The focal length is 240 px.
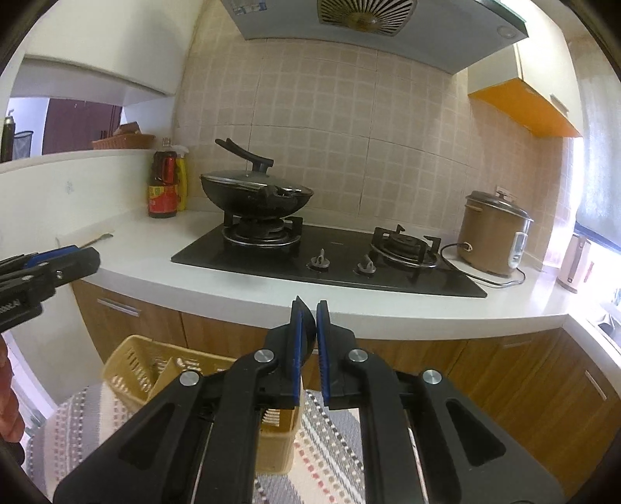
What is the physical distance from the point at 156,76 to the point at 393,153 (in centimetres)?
95.7

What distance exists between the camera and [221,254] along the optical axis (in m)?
0.505

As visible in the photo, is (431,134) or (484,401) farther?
(431,134)

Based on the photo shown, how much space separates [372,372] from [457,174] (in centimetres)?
103.6

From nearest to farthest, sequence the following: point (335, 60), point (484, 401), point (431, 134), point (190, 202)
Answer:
1. point (484, 401)
2. point (335, 60)
3. point (431, 134)
4. point (190, 202)

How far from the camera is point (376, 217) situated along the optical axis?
0.907m

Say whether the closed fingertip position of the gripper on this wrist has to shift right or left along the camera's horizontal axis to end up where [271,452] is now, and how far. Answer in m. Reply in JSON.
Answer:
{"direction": "left", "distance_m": 0.033}

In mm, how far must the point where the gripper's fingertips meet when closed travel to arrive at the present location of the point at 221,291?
282

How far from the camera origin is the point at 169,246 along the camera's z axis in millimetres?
511

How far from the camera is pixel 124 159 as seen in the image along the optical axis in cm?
55.9

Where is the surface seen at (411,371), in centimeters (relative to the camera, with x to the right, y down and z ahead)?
(22.1, 25.6, 43.6)

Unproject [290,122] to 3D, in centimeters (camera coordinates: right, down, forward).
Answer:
(-6.7, -48.3, 79.2)

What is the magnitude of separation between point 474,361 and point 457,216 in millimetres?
667

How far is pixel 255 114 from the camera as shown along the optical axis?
30.80 inches

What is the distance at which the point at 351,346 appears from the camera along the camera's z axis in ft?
0.291

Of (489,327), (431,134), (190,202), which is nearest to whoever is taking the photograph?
(489,327)

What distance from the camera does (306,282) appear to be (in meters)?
0.442

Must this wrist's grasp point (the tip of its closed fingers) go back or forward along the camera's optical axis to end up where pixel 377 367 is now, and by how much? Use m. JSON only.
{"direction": "back", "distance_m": 0.057}

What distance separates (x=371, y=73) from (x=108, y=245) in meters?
1.047

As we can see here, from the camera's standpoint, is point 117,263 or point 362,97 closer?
point 117,263

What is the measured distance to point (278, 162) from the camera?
84.6cm

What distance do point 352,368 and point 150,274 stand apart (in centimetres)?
43.5

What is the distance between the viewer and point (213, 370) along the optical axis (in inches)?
7.83

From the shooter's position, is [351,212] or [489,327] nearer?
[489,327]

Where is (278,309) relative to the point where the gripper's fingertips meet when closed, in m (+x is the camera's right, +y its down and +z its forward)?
(-0.048, 0.052, 0.231)

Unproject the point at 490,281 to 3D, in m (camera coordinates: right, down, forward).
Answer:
(0.516, 0.083, 0.533)

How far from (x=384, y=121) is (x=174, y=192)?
82.3 centimetres
